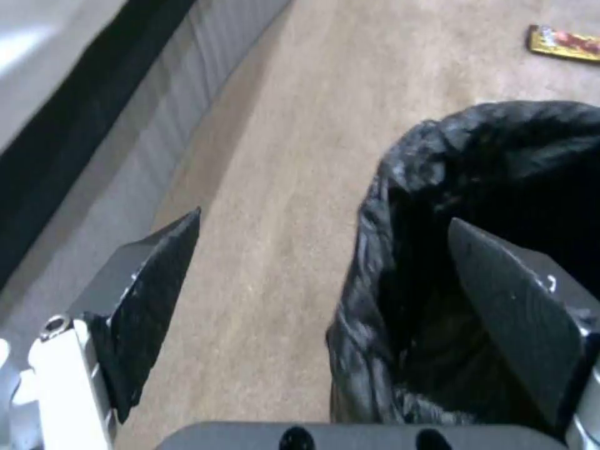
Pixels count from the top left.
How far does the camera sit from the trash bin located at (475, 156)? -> 23.8 cm
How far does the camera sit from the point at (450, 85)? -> 62.4 cm
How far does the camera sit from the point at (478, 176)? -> 24.7 cm
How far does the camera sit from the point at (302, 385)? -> 40.9 cm
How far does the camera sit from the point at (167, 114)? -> 54.3 cm
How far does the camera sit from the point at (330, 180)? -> 54.9 cm
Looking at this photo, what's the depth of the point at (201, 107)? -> 63.6 cm
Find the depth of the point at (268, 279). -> 47.9 cm
